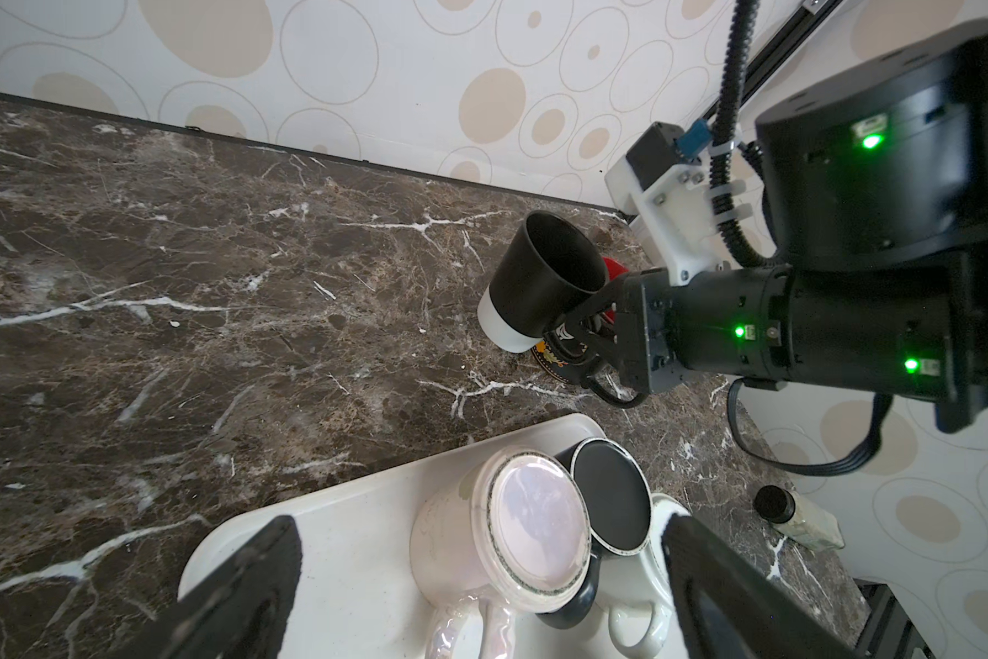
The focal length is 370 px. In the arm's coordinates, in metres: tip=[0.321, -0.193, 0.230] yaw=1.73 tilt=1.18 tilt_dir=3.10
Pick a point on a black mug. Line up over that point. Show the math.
Black mug: pixel (544, 272)
Spot straight below the gripper: (335, 606)
Error right in the picture ≈ 0.097 m
Error up in the picture ≈ 0.207 m
Picture right, in the arm's axes = (cos(yaw), sin(yaw)) = (cos(1.73), sin(1.73)) = (-0.159, 0.987)
Picture up, in the arm's axes = (-sin(yaw), cos(yaw)) = (-0.987, -0.159)
Move = error right * picture right + error up * picture up = 0.097 * (-0.159, 0.987) + 0.207 * (-0.987, -0.159) = (-0.220, 0.063) m
Target = tip + move = (0.321, -0.193) + (-0.220, 0.063) = (0.101, -0.130) m
Length of the move = sqrt((-0.220)^2 + 0.063^2) = 0.229 m
Lined up before moving (within 0.02 m)? 0.229 >= 0.02, so no
